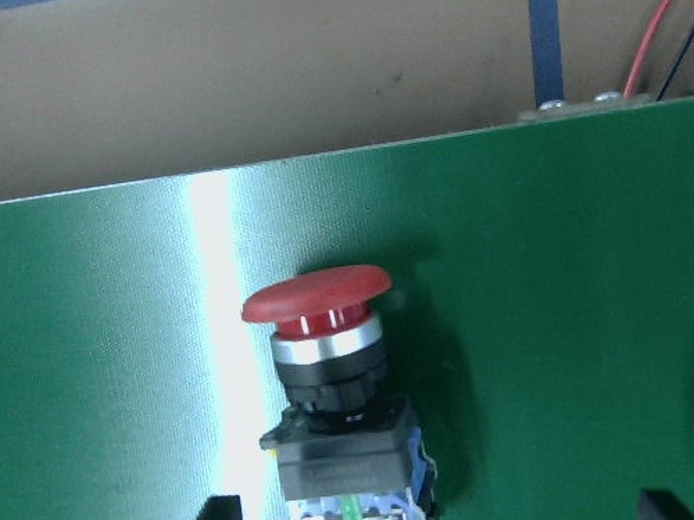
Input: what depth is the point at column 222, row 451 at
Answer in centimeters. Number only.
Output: 20.2
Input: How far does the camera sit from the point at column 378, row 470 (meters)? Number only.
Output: 0.158
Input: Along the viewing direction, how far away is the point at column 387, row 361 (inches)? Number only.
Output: 7.3
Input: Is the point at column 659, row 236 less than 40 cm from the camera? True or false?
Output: true
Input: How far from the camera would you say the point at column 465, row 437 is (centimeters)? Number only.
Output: 18.3
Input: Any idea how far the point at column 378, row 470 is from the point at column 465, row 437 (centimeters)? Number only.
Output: 3.6
